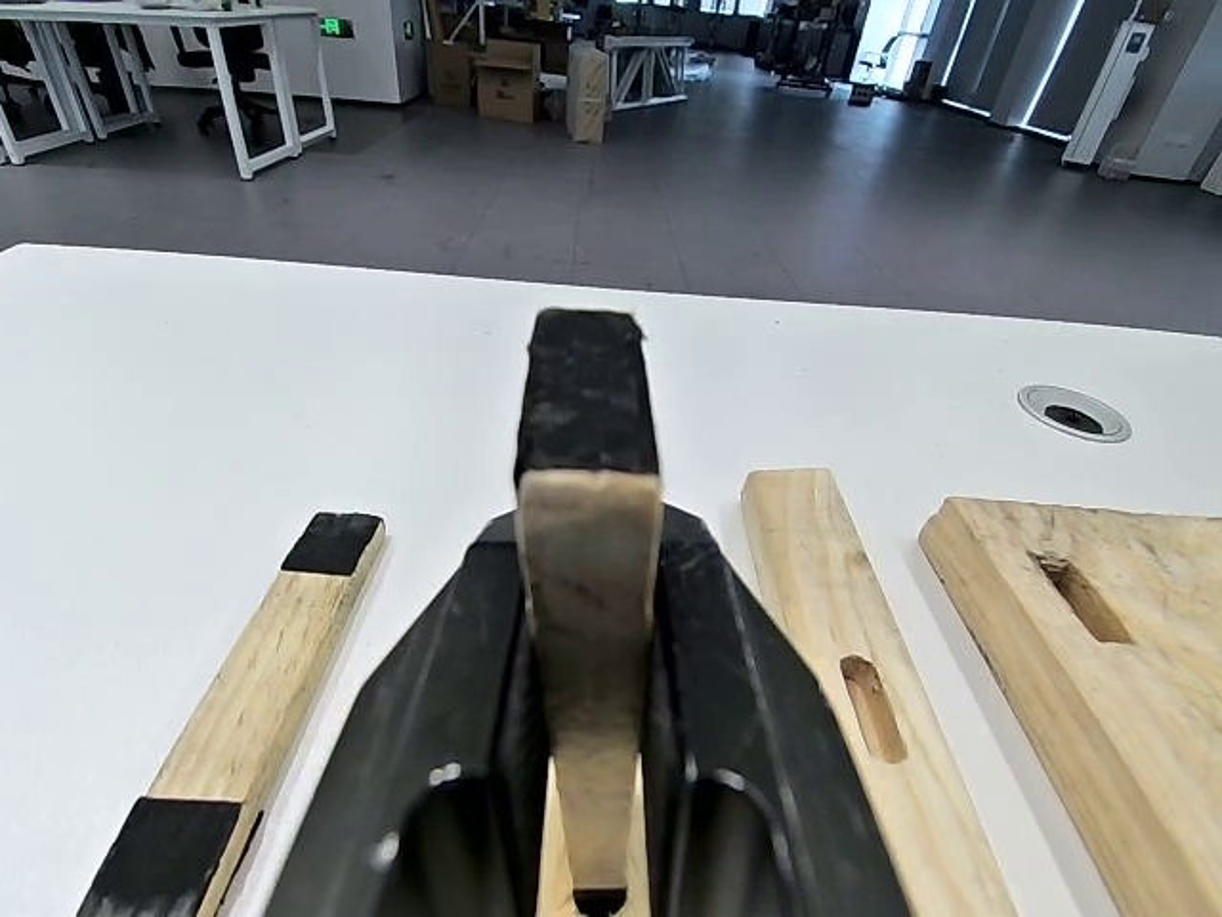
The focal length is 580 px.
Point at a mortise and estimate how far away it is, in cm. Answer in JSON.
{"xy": [875, 717], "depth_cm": 14.4}
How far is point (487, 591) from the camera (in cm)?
6.6
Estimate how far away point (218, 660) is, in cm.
16.4
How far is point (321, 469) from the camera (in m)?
0.222
